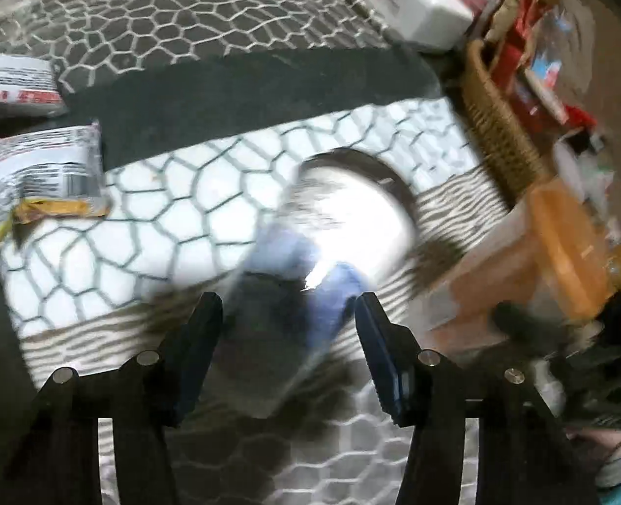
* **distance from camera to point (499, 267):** 12.9 centimetres
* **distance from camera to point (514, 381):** 6.8 centimetres
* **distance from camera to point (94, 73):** 17.9 centimetres
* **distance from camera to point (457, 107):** 32.4 centimetres
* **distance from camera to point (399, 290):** 22.1 centimetres
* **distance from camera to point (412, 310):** 20.9 centimetres
